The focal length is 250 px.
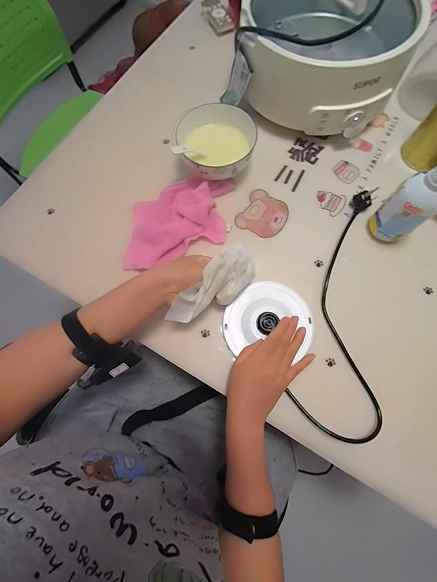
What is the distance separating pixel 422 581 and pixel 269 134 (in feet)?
5.83

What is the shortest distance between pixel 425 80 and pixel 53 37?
104.2 cm

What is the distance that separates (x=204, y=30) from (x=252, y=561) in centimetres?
99.7

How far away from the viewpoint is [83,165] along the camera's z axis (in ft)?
1.85

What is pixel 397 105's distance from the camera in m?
0.54

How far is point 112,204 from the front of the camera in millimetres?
665

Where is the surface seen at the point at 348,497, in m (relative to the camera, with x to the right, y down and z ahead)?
(0.708, 1.126, 1.389)

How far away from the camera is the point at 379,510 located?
4.151ft

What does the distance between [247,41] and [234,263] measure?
1.283 feet

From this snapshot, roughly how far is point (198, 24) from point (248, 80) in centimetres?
32.4

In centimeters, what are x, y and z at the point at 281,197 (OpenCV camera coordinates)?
(12.0, -17.8, 48.5)

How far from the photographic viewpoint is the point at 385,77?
0.45 m

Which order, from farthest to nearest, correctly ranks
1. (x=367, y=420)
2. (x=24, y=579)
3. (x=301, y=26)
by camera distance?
(x=301, y=26) > (x=367, y=420) > (x=24, y=579)

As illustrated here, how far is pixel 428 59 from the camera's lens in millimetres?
523

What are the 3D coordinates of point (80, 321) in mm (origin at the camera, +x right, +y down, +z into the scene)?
(-168, 37, 312)

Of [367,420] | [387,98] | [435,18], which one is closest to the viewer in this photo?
[367,420]

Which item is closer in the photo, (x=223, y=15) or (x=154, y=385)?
(x=154, y=385)

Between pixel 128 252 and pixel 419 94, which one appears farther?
pixel 419 94

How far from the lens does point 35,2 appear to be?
2.378 feet

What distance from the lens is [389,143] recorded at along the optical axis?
505 mm

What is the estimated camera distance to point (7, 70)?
0.75 meters

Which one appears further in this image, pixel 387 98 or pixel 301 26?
pixel 301 26

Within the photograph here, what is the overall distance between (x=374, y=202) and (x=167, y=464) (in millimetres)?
524
